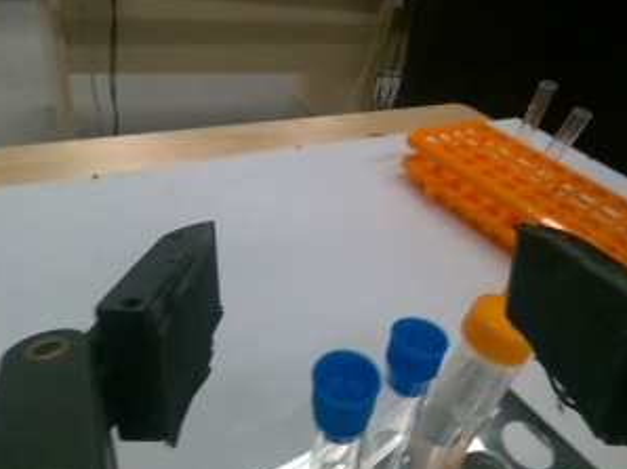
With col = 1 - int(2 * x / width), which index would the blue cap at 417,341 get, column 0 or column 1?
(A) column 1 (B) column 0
(B)
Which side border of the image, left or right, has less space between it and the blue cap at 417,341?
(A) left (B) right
(B)
